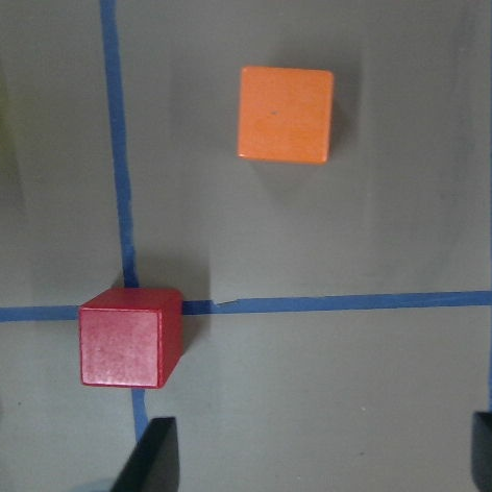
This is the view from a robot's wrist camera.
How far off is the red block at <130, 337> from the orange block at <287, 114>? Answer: 154 millimetres
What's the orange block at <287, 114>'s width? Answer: 50 millimetres
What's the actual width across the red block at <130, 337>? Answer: 65 millimetres
